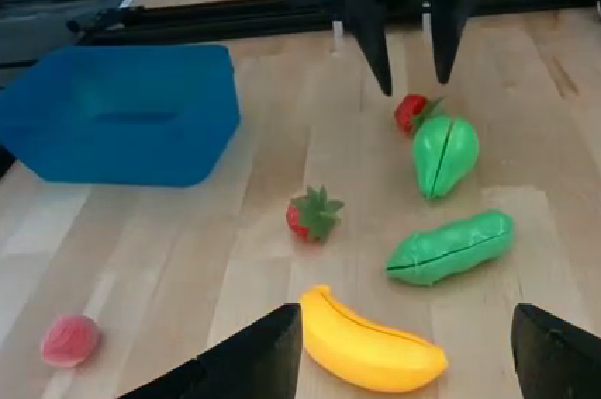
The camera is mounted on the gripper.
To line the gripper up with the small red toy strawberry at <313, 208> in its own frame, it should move 49 millimeters to the left and 28 millimeters down.
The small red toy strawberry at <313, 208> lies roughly 215 millimeters from the fingertips.
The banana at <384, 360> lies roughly 132 millimeters from the fingertips.
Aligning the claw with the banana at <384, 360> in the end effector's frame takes 2 millimeters to the left and 80 millimeters down.
